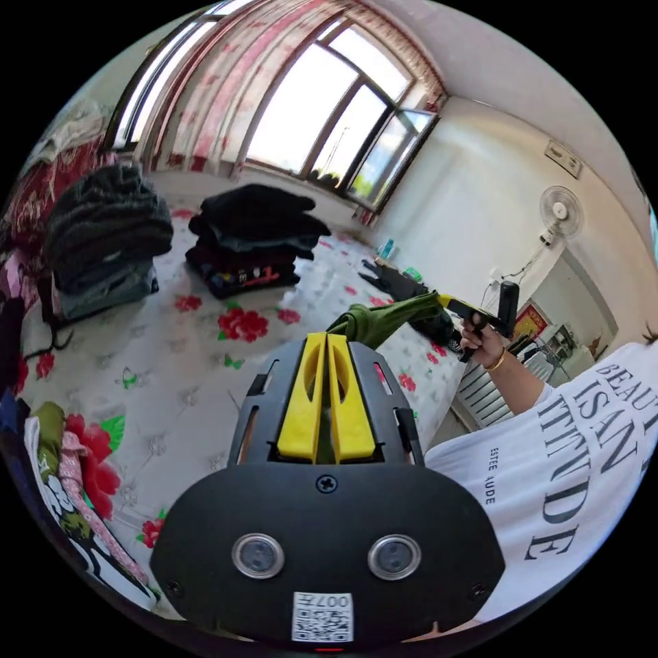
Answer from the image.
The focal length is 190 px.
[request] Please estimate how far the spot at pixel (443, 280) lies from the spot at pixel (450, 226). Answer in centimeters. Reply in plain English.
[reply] The distance of the spot at pixel (443, 280) from the spot at pixel (450, 226) is about 65.7 cm.
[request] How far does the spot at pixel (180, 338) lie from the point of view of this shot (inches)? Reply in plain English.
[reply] From where the picture was taken, the spot at pixel (180, 338) is about 16.8 in away.
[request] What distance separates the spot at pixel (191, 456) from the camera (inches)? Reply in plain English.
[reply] Seen from the camera, the spot at pixel (191, 456) lies at a depth of 10.5 in.
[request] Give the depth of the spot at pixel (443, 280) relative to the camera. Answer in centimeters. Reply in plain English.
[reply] The camera sees the spot at pixel (443, 280) at a depth of 202.5 cm.
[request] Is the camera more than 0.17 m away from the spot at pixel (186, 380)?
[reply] Yep
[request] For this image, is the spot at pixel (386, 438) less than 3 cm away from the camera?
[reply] Nope
